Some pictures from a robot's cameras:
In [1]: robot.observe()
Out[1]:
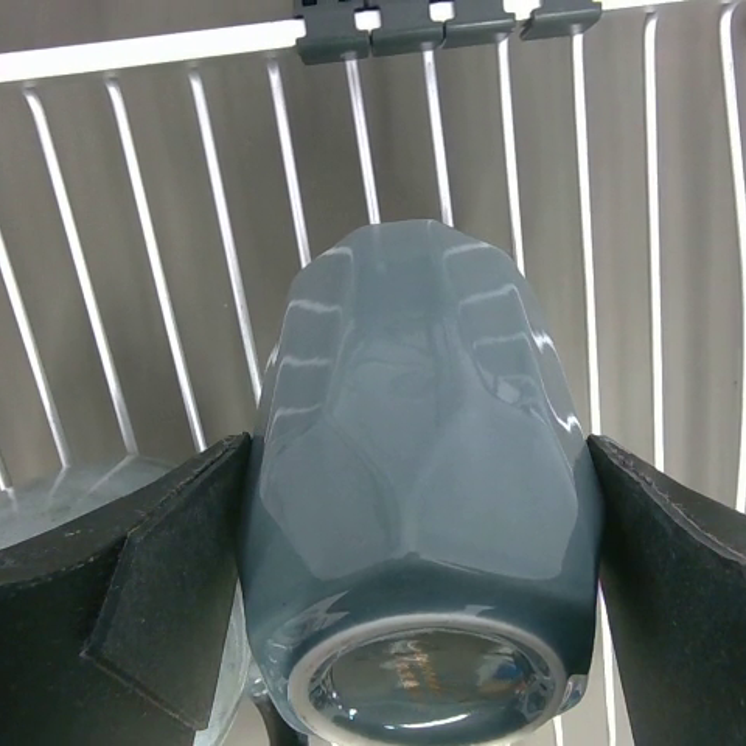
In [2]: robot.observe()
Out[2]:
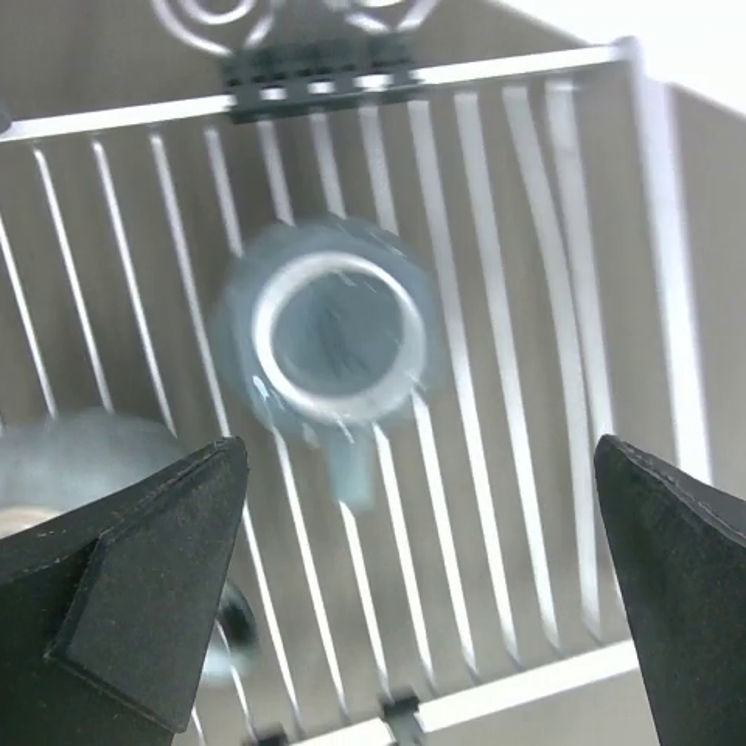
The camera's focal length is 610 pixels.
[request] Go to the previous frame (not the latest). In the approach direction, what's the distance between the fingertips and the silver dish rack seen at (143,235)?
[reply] 10 centimeters along the approach axis.
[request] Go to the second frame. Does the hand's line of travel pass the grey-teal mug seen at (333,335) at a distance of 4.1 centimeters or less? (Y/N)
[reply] Y
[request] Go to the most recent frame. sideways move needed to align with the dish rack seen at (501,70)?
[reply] It comes to 4 centimeters right.
